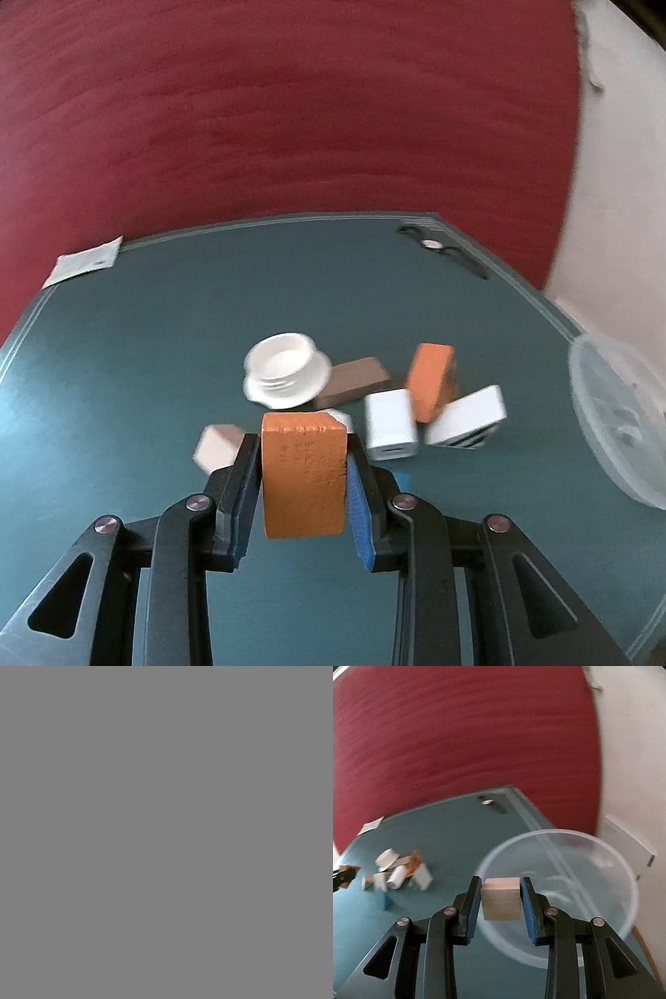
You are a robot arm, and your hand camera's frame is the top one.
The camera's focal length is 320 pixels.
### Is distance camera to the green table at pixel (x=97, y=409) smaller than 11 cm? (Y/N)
N

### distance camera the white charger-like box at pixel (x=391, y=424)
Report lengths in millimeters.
196 mm

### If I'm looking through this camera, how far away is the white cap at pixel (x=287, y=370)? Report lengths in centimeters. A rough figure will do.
23 cm

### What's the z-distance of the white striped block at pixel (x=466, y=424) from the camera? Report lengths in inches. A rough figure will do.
8 in

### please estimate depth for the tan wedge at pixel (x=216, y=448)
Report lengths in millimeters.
179 mm

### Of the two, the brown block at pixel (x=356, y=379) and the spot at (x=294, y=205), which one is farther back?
the spot at (x=294, y=205)

